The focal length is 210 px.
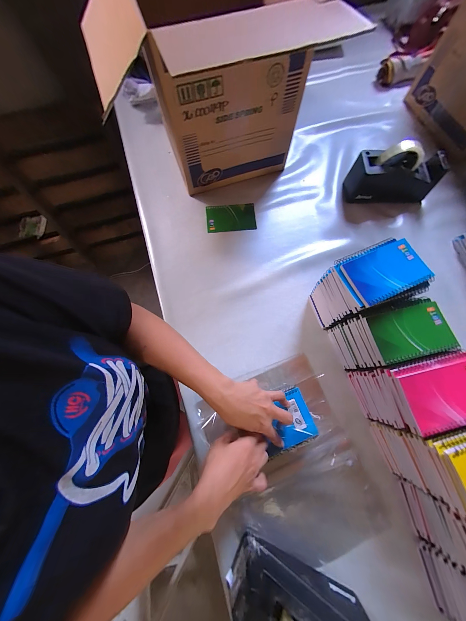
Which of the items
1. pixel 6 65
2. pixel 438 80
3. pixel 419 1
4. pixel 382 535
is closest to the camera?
pixel 382 535

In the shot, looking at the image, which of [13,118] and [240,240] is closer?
[240,240]

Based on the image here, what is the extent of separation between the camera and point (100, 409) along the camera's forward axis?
0.208 m

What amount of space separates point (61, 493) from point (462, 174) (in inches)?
40.76

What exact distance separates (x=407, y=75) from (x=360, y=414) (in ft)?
3.185

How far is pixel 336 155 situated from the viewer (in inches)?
23.93

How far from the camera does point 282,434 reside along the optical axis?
1.202ft

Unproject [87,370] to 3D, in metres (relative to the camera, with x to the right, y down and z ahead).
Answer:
(-0.139, 0.057, 0.199)

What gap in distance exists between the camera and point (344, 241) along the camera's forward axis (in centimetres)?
51.8

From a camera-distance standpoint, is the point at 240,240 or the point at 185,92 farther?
the point at 240,240

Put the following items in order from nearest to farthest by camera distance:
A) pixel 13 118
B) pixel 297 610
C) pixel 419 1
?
pixel 297 610
pixel 419 1
pixel 13 118

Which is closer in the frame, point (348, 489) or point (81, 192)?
point (348, 489)

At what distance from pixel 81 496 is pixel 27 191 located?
1319mm

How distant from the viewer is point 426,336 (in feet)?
1.124

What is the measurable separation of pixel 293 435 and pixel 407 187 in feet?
2.088

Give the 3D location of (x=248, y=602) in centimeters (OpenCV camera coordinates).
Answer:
(2.0, 39.1, 28.0)

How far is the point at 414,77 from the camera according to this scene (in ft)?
2.030

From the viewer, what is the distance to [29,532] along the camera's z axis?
149mm

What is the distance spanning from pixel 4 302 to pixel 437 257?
788 millimetres

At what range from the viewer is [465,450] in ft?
0.886

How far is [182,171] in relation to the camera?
51.7cm

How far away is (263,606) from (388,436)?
30.9 centimetres

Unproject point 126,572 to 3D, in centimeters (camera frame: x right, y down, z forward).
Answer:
(-11.7, 28.6, 22.9)
